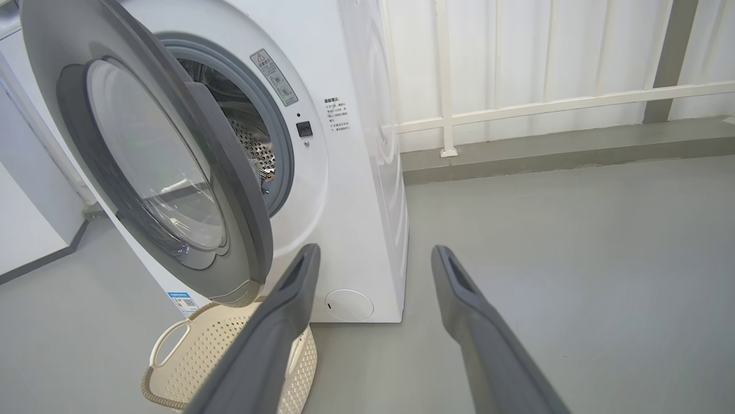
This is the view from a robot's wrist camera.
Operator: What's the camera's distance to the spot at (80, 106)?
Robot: about 0.423m
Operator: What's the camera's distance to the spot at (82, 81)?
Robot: about 0.394m
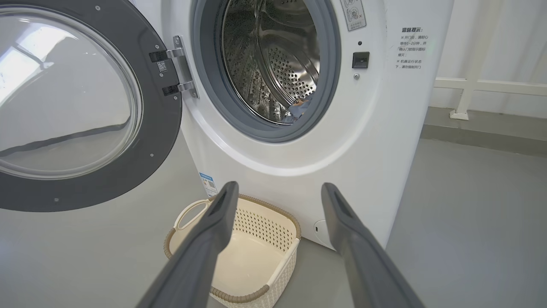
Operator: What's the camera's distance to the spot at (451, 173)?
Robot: about 0.722m
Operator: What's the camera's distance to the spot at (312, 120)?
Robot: about 0.378m
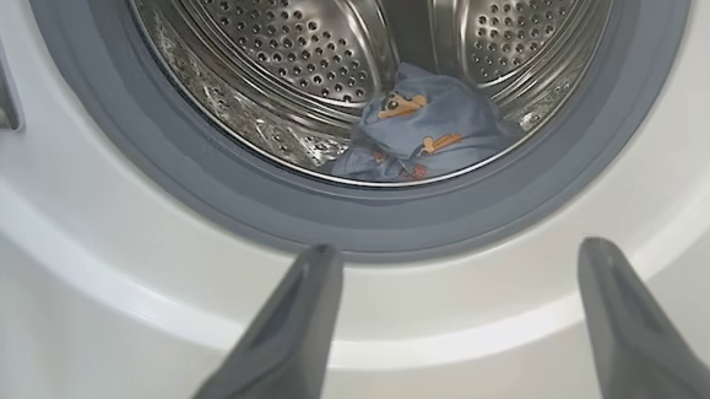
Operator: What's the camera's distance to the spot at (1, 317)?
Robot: about 0.394m
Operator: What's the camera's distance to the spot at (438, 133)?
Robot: about 0.481m
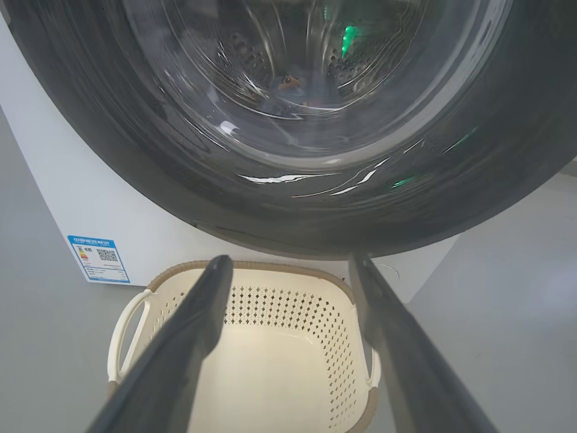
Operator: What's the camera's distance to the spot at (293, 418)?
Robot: about 0.395m
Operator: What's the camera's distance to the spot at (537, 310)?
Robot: about 0.593m
